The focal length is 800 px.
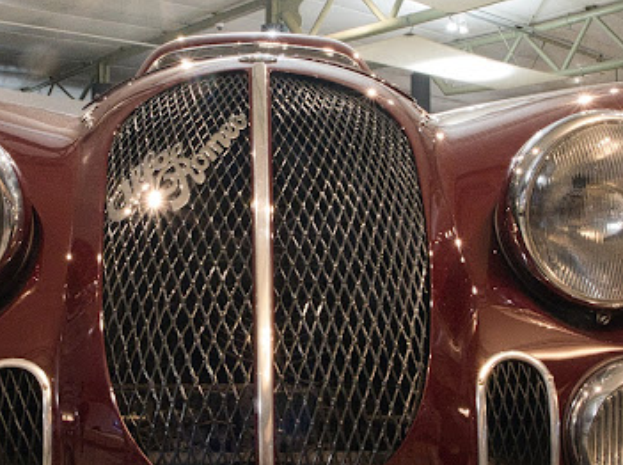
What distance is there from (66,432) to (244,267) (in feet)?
1.04

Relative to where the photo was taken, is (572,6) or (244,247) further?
(572,6)

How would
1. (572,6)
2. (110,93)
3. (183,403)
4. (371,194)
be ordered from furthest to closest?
(572,6)
(110,93)
(371,194)
(183,403)

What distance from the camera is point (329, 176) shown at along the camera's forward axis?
1225mm

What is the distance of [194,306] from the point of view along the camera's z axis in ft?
3.52

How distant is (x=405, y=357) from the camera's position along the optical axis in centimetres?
109

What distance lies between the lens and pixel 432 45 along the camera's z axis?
880cm

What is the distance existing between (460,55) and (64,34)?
5144mm

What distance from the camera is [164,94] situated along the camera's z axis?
1369 mm

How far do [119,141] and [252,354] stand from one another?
46 cm

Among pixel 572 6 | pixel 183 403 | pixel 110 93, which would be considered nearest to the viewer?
pixel 183 403

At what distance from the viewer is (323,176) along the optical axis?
122 cm

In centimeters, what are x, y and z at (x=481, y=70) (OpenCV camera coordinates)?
(202, -194, 985)

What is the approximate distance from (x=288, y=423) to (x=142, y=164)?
460 millimetres

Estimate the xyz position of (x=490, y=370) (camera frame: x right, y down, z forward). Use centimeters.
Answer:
(23, 18, 108)

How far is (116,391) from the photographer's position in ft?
3.37

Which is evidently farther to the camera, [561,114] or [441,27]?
[441,27]

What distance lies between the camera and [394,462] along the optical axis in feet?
3.37

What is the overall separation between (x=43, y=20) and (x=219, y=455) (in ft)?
32.7

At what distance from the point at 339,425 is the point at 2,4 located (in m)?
9.58

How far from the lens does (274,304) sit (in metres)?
1.07

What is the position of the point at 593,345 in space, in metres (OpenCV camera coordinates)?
(0.37, 0.15, 1.09)

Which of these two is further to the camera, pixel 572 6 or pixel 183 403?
pixel 572 6
